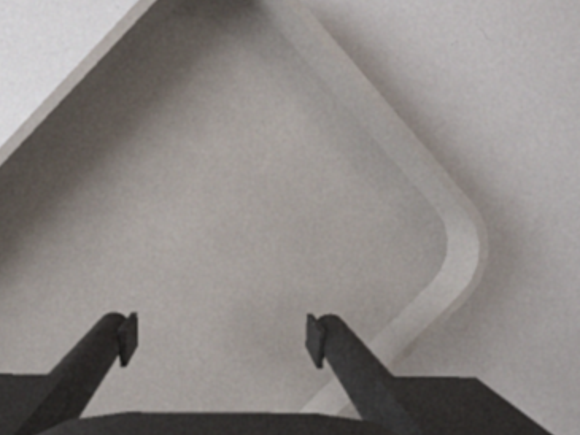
how far the tray seen at [167, 218] from the spot at [166, 175]
Answer in centimeters. No need to be exact.
-> 2 centimeters.
Guess how far the tray seen at [167, 218] is from the lens.
(a) 9 centimeters
(b) 17 centimeters
-> (b)
What depth does the camera see the spot at [67, 269] at?
(a) 16 centimeters
(b) 25 centimeters
-> (a)
Let me know whether the spot at [256, 318] is farther from the camera than 45 centimeters.
(a) Yes
(b) No
-> (b)
